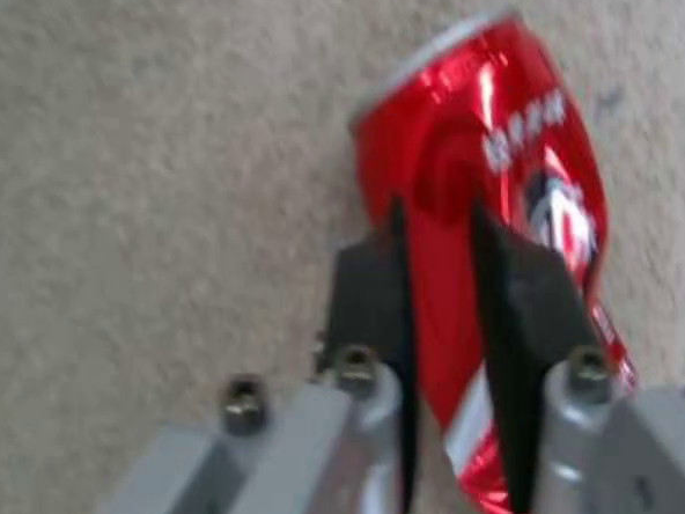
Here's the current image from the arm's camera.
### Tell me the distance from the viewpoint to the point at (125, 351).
The depth is 14.6 centimetres.

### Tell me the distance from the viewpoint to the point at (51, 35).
The depth is 14.8 centimetres.

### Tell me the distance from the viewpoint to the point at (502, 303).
The depth is 10.1 centimetres.

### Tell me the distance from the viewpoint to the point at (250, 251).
The depth is 16.0 centimetres.

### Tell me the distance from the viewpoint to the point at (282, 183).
The depth is 16.6 centimetres.

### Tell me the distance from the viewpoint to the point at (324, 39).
The depth is 17.6 centimetres.

